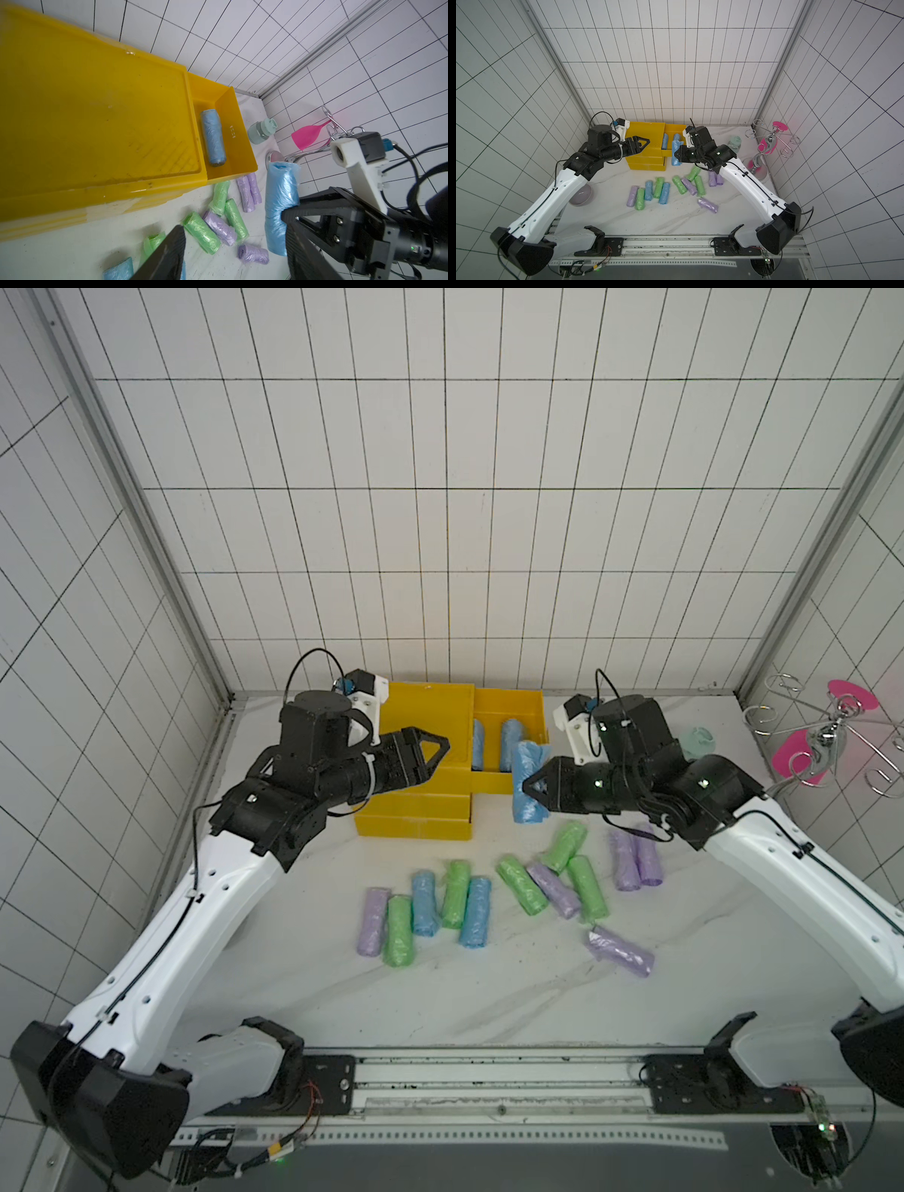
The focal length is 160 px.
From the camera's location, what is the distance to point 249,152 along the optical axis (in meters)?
0.314

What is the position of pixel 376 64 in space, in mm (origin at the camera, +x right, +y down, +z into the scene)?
(522, -258, 567)

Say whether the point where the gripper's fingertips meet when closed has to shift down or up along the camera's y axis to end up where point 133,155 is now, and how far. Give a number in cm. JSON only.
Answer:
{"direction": "up", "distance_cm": 3.5}

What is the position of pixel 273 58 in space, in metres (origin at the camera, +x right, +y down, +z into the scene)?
(0.185, -0.332, 0.686)

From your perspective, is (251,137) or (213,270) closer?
(213,270)

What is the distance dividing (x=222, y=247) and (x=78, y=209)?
37.8 centimetres

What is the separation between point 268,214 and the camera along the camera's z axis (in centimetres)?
21.4

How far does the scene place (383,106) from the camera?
21.76 inches

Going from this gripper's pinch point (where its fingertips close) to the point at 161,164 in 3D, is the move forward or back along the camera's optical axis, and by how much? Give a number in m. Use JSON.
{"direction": "forward", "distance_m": 0.087}

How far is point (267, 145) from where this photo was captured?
0.749m

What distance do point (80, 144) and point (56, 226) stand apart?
175 mm

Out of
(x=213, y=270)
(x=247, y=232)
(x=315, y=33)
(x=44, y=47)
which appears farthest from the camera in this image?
(x=315, y=33)

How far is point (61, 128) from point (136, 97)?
74 millimetres

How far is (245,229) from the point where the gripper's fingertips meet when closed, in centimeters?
40.3

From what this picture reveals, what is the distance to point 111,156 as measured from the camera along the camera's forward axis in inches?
6.07

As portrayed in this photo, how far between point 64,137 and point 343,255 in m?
0.306

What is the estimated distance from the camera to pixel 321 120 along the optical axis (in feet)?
2.287

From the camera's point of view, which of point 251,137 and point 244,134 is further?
point 251,137

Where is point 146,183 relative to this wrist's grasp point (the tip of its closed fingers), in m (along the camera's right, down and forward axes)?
(-0.087, -0.009, 0.067)

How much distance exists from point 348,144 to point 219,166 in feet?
0.702

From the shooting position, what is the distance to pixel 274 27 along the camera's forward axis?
54.2 centimetres

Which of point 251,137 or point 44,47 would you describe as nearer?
point 44,47

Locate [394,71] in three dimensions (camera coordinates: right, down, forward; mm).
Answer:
(555, -221, 534)

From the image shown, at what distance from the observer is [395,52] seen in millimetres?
530

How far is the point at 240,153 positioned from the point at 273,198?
13.4cm

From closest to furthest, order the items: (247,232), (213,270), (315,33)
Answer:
1. (213,270)
2. (247,232)
3. (315,33)

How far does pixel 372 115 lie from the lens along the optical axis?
0.574m
